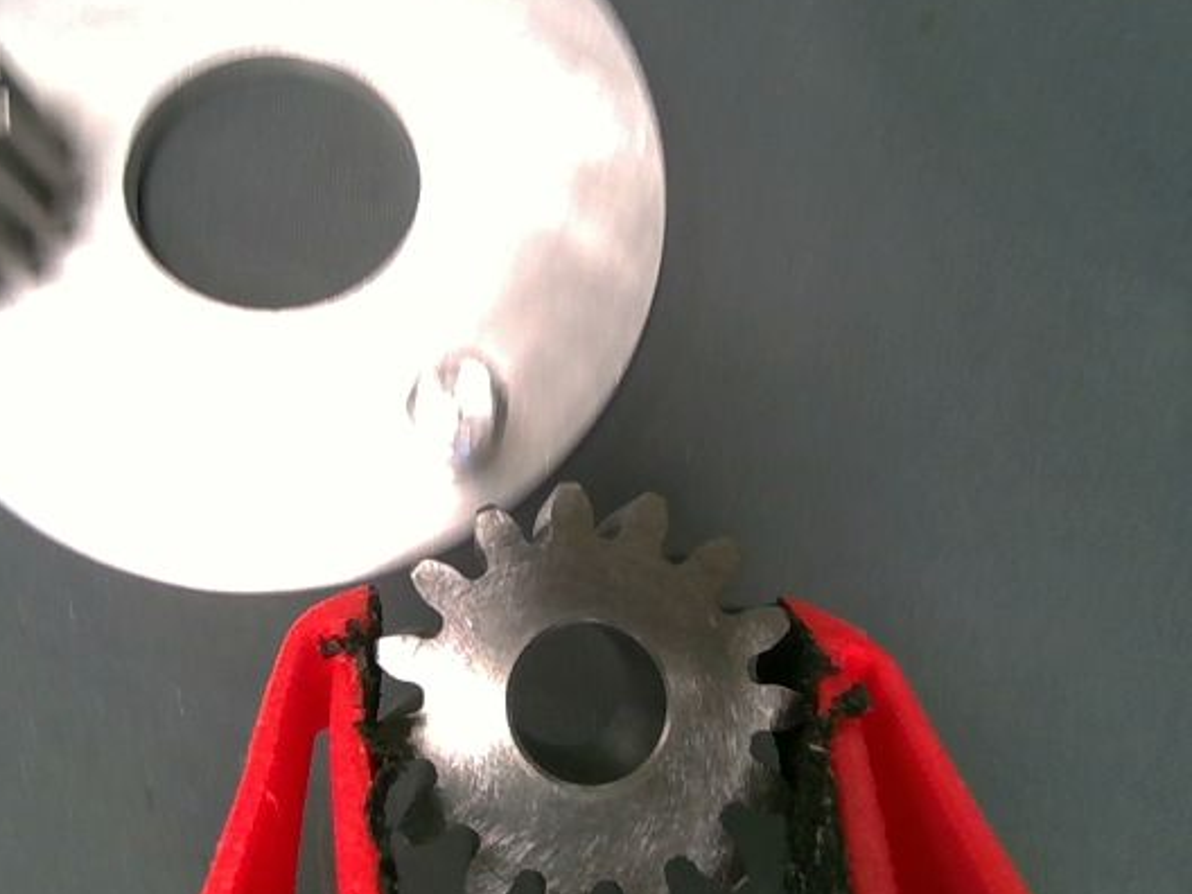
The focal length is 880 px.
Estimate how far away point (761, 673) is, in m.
0.09
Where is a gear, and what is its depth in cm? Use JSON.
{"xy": [572, 831], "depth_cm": 7.7}
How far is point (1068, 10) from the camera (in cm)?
17.5
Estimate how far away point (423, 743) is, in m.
0.08
